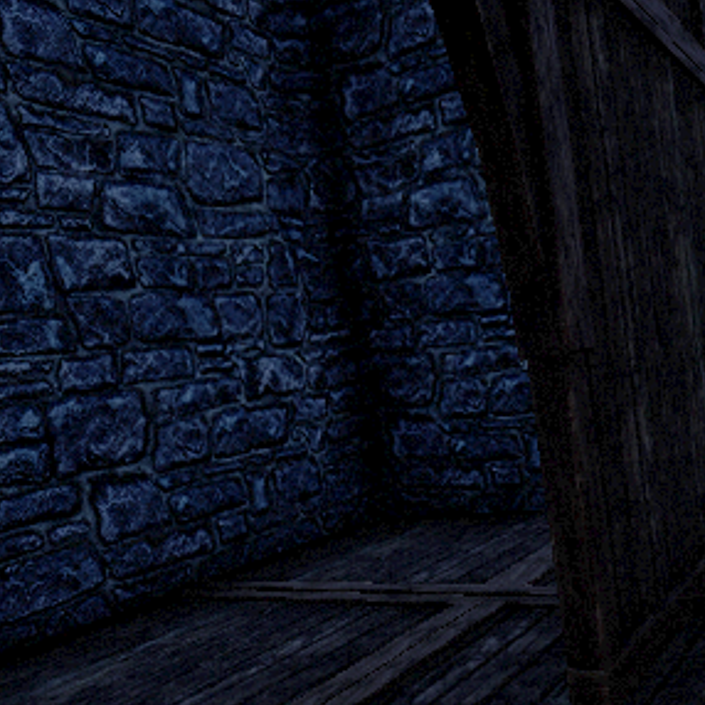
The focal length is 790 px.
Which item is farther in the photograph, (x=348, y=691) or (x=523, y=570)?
(x=523, y=570)

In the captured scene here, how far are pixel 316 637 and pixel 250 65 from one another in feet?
18.6

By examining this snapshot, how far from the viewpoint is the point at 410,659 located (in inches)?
150

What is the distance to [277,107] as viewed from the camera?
27.4ft

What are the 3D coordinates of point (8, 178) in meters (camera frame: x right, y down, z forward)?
(-2.32, -1.14, 6.06)

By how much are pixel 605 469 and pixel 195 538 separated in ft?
14.9

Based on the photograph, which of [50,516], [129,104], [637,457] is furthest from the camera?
[129,104]

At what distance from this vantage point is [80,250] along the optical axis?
638 cm

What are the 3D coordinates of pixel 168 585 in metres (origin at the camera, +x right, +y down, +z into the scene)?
(-1.44, 1.91, 6.40)

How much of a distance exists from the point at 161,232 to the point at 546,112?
4.87 m

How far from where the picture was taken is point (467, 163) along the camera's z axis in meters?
7.91

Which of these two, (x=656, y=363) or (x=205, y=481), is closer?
(x=656, y=363)

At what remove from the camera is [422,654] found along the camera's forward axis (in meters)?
3.85

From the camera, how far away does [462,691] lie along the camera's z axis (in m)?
3.36

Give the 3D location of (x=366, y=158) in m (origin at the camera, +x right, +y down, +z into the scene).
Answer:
(0.21, -1.94, 8.59)

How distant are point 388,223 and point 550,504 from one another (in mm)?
6102

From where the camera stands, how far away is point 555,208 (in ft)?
8.53

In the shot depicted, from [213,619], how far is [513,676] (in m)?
2.67

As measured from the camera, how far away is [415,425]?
8.39 metres

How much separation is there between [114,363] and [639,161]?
4.27 meters

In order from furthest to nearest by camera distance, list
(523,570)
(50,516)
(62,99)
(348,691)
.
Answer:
(62,99) > (50,516) > (523,570) > (348,691)

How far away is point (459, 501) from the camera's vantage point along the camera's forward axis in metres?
8.10

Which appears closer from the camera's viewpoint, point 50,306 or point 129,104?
point 50,306
